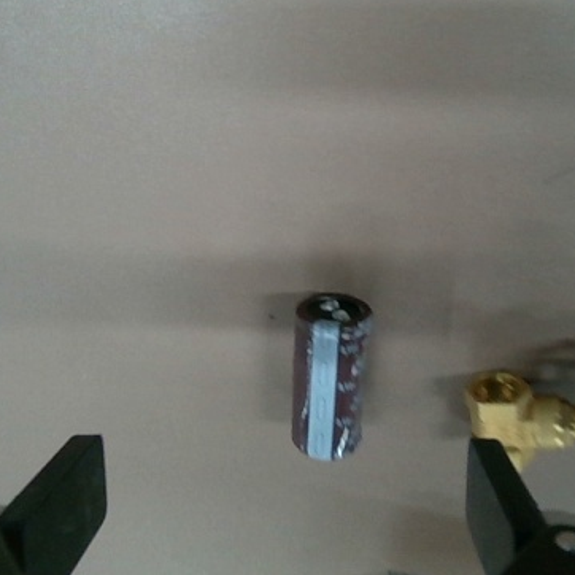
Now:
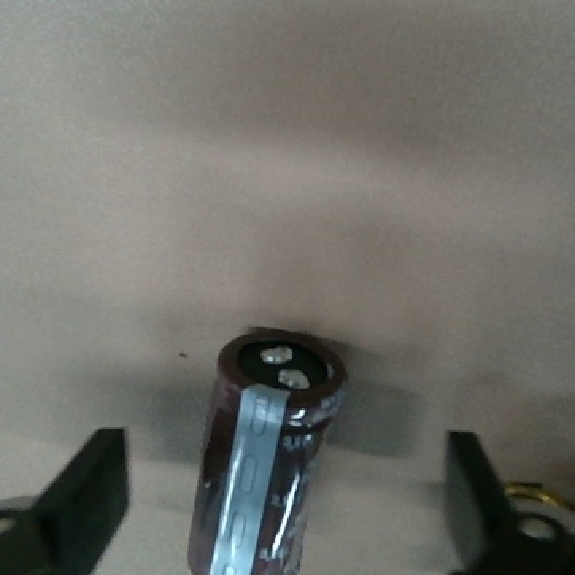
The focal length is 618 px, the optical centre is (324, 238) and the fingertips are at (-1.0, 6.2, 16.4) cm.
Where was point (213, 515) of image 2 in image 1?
[305, 403]
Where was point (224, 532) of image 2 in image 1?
[313, 412]
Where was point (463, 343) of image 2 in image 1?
[440, 284]
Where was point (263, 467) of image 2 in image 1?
[330, 367]
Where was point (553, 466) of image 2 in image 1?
[511, 355]
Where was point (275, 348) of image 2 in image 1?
[328, 302]
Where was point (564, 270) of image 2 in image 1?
[492, 230]
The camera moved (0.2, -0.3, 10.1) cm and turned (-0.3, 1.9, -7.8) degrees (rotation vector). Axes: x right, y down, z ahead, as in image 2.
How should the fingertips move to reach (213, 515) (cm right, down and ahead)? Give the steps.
Same point in image 1: (305, 403)
Lens distortion: small
Without the rotation = (305, 403) rotated by (0.3, -1.9, 7.8) degrees = (263, 394)
Parallax in y = 394 - 515 = -121 px
Pixels from centre = 394 - 238 = 156 px
Depth = (focal length * move down - pixels from centre * move ahead) / parallax = (618 * (-0.3) - 156 * 10.1) / (-121) = (-185.4 - 1575.6) / (-121) = -1761 / (-121) = 14.6 cm
Right of the camera = (x - centre x) * depth / focal length = (213 - 324) * 14.6 / 618 = -2.6 cm
Down from the camera = (y - centre y) * depth / focal length = (515 - 238) * 14.6 / 618 = 6.5 cm
From the fingertips = (right, down, depth) - fingertips = (-2.6, 6.5, 14.6) - (-1.0, 6.2, 16.4) = (-1.6, 0.3, -1.8) cm
Would the fingertips close on that exact spot? yes
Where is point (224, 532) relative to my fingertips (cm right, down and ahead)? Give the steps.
Same point in image 1: (313, 412)
Lens distortion: small
Without the rotation = (313, 412) rotated by (0.3, -1.9, 7.8) degrees = (269, 404)
Parallax in y = 404 - 532 = -128 px
Pixels from centre = 404 - 238 = 166 px
Depth = (focal length * move down - pixels from centre * move ahead) / parallax = (618 * (-0.3) - 166 * 10.1) / (-128) = (-185.4 - 1676.6) / (-128) = -1862 / (-128) = 14.5 cm
Right of the camera = (x - centre x) * depth / focal length = (224 - 324) * 14.5 / 618 = -2.3 cm
Down from the camera = (y - centre y) * depth / focal length = (532 - 238) * 14.5 / 618 = 6.9 cm
From the fingertips = (right, down, depth) - fingertips = (-2.3, 6.9, 14.5) - (-1.0, 6.2, 16.4) = (-1.3, 0.7, -1.9) cm
Would the fingertips close on that exact spot? yes
